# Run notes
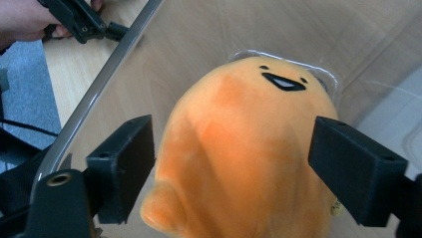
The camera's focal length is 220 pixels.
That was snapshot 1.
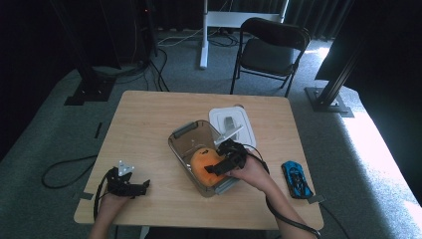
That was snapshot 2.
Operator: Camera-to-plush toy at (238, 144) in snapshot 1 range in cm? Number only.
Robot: 11.1
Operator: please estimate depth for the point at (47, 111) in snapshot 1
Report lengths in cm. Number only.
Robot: 109.4
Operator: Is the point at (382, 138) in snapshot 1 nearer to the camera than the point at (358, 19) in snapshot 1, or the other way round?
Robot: point at (382, 138) in snapshot 1
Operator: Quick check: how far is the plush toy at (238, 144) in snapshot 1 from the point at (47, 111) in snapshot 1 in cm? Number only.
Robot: 129.8
